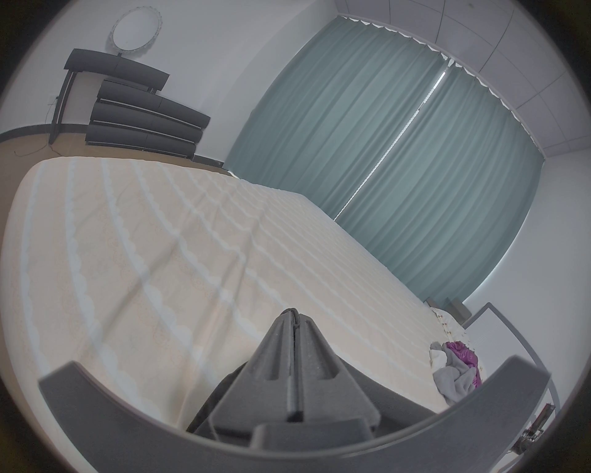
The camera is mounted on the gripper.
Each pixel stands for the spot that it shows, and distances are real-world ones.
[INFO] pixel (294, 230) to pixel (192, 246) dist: 36.1 cm
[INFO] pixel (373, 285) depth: 59.9 cm
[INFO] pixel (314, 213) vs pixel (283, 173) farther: pixel (283, 173)
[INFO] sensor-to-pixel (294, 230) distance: 54.7 cm
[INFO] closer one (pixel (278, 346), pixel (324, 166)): pixel (278, 346)
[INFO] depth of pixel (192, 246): 22.7 cm
